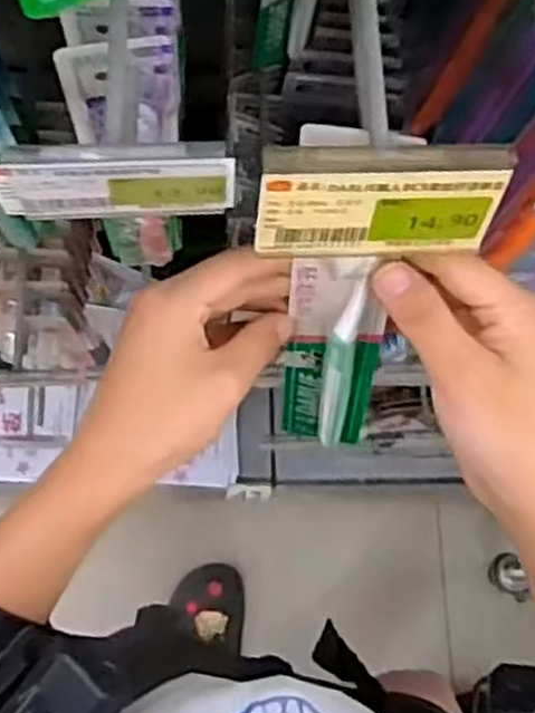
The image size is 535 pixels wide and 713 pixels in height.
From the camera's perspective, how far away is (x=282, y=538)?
4.247 feet

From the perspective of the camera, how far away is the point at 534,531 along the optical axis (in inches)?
12.97

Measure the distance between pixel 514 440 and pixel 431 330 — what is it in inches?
1.96

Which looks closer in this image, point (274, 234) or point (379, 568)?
point (274, 234)

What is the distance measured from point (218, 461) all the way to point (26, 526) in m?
0.850

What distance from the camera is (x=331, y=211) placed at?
11.19 inches

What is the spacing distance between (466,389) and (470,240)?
0.059 meters

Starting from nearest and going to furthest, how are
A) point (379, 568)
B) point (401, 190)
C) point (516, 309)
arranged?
1. point (401, 190)
2. point (516, 309)
3. point (379, 568)

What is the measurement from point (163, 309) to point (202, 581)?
97.7cm

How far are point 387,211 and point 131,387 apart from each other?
0.398 feet

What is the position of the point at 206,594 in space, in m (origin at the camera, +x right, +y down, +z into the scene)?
(-0.088, 0.335, 1.235)

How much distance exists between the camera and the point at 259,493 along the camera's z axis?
4.015 feet

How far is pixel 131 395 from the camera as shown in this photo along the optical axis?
1.097ft

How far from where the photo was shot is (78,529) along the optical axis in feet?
1.130

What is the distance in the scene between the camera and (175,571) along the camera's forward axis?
1.333 metres

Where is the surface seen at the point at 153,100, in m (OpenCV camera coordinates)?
(-0.045, -0.102, 0.332)

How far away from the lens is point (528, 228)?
40.6cm

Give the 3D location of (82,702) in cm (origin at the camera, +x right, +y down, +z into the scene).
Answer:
(-6.9, 12.8, 32.4)

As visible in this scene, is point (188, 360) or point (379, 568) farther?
point (379, 568)

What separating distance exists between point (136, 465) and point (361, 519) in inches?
37.33

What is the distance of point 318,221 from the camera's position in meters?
0.288

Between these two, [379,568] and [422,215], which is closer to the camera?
[422,215]

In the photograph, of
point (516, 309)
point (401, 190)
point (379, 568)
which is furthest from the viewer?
point (379, 568)
